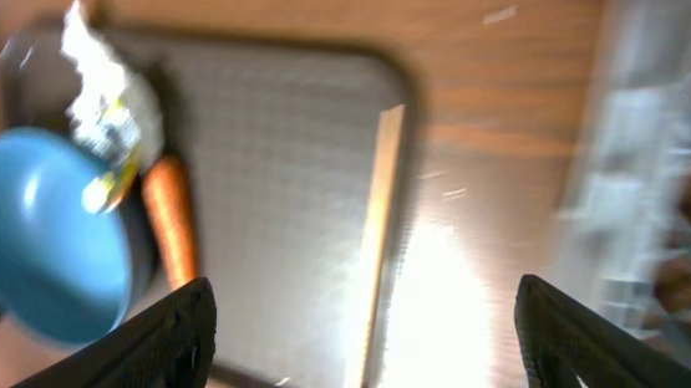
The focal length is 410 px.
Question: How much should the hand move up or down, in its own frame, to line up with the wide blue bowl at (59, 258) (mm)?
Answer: The gripper's vertical error to the wide blue bowl at (59, 258), expressed in its own frame, is 190 mm down.

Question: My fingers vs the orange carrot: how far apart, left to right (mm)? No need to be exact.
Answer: The TCP must translate sideways to align with the orange carrot, by 158 mm left.

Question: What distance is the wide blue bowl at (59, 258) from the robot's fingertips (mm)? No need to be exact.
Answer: The distance separating the wide blue bowl from the fingertips is 446 mm.

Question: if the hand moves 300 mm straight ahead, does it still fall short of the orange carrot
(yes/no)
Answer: no

